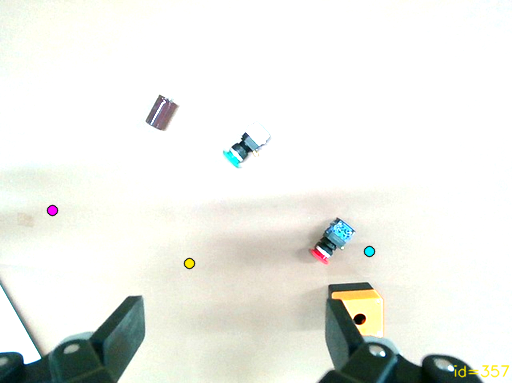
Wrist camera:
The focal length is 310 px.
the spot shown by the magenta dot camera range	21.7 in
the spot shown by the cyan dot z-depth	22.0 in
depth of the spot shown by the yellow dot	22.2 in
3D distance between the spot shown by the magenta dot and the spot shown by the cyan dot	22.6 in
